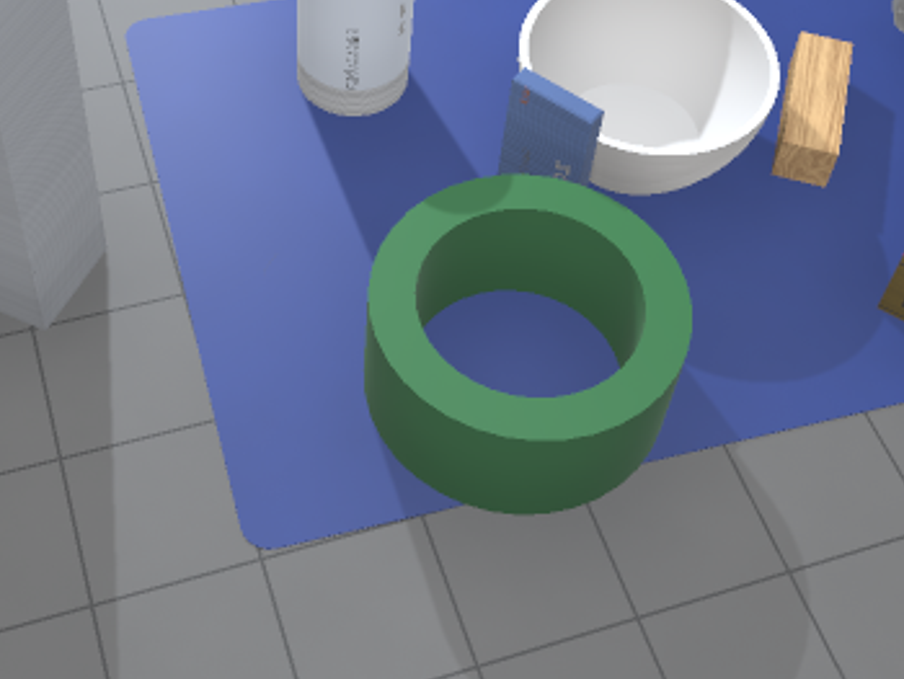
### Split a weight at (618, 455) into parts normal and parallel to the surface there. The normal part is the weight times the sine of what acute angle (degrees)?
0 deg

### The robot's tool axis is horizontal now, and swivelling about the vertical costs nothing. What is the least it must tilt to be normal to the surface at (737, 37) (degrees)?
11 deg

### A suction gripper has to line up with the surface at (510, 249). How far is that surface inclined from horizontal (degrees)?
90 deg

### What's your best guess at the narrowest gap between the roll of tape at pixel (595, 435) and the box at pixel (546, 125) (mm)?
13 mm

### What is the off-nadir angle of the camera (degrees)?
34 deg

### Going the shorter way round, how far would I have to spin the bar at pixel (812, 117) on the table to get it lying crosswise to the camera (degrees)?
76 deg

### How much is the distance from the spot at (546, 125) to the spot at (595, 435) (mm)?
123 mm

